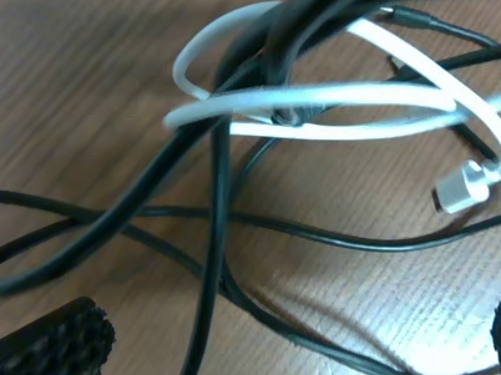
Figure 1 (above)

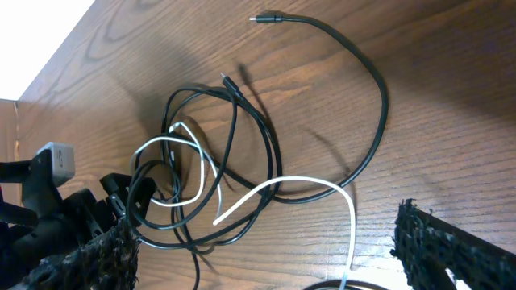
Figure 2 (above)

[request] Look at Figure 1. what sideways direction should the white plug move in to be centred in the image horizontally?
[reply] Left
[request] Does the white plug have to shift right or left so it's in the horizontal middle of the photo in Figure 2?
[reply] Right
